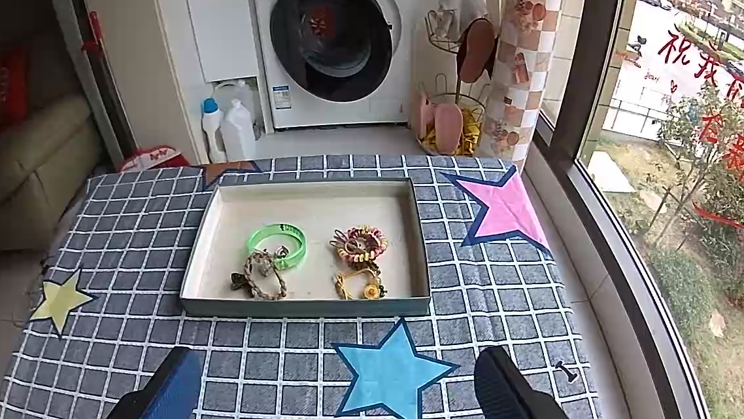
Q: Relative to where the blue star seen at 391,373 is in the frame, is the tray seen at 319,208 up or down?
A: up
Q: Is the tray seen at 319,208 narrow enough to fit in a gripper that opens to 70cm? (yes/no)
A: yes
